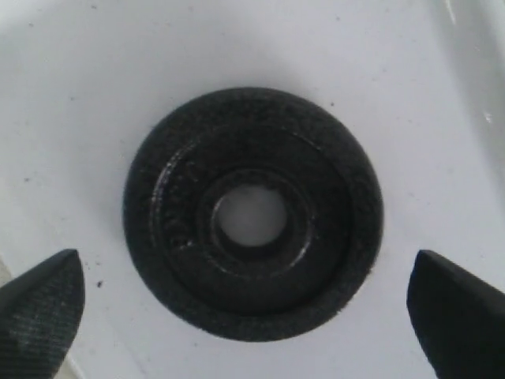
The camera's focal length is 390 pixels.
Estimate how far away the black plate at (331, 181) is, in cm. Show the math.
Physical span ≈ 9.1 cm
Edges: (123, 214), (382, 214)
Apparent span = 382 − 123 = 259 px
Depth = focal length × physical span ÷ apparent span = 390 × 9.1 ÷ 259 = 13.7 cm
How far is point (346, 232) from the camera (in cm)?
14.0
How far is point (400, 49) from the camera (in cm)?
14.2
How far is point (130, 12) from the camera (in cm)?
13.7
